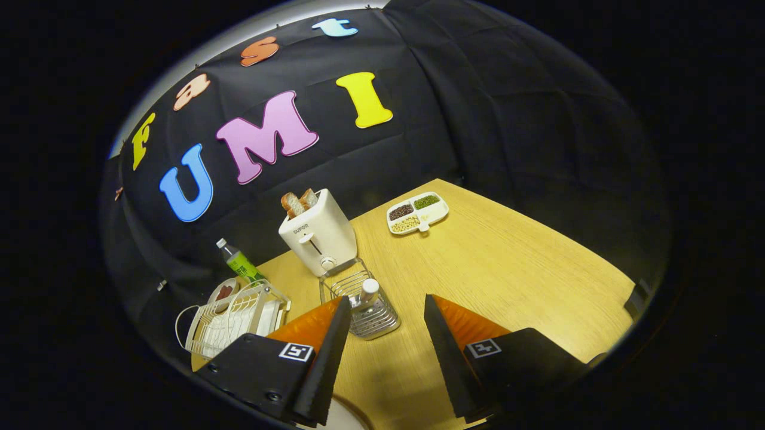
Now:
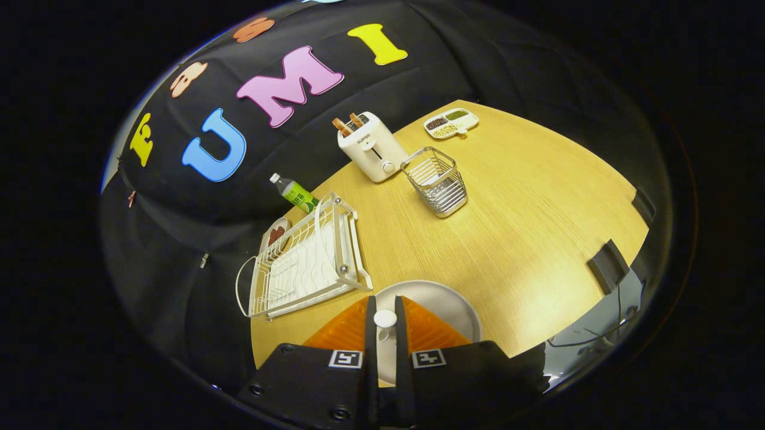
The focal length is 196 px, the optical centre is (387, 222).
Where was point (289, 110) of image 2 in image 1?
[258, 168]
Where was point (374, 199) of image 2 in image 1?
[311, 293]
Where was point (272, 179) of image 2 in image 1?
[219, 244]
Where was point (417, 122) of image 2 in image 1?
[383, 206]
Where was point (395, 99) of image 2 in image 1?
[368, 173]
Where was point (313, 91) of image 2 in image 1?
[284, 150]
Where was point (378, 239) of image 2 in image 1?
hidden
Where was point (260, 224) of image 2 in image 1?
[218, 274]
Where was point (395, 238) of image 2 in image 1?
hidden
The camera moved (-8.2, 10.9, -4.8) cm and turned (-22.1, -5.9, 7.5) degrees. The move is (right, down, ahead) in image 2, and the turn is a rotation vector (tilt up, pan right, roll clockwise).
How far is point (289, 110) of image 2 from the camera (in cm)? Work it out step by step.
Same point in image 1: (258, 168)
Lens distortion: too large to triangulate
Depth by eye ~ 54.3 cm
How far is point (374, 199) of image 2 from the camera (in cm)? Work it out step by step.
Same point in image 1: (311, 293)
Lens distortion: too large to triangulate
Depth by eye ~ 48.5 cm
